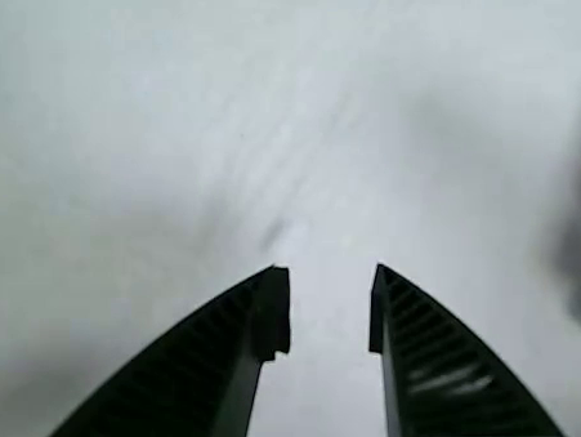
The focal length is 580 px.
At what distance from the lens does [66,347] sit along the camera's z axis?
16.1 centimetres

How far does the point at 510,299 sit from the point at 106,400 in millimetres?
139

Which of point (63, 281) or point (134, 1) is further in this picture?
point (134, 1)

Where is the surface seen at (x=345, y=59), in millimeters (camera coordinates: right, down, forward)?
(21, -59, 214)

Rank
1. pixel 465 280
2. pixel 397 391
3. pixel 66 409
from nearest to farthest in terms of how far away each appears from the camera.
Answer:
pixel 397 391
pixel 66 409
pixel 465 280

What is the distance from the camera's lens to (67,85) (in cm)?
19.2

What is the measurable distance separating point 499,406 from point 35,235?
5.38 inches

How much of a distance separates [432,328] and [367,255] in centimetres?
7.6

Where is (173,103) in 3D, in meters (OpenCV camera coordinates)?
(-0.039, -0.038, 0.195)

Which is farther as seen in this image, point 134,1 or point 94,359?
point 134,1

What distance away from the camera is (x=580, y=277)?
0.195m

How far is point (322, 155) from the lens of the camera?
197 millimetres

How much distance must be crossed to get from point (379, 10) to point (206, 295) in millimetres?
132

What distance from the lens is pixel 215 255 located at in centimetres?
17.8

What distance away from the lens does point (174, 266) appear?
17.4cm

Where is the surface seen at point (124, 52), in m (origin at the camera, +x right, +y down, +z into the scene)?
(-0.057, -0.057, 0.200)

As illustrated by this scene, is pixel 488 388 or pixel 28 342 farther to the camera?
pixel 28 342

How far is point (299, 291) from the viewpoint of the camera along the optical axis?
0.581 ft

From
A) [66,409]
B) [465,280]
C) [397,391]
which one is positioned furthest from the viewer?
[465,280]

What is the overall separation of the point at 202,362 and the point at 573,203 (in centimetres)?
16.1

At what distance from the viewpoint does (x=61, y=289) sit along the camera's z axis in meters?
0.167

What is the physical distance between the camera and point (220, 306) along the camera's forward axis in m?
0.118

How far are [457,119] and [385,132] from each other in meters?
0.030
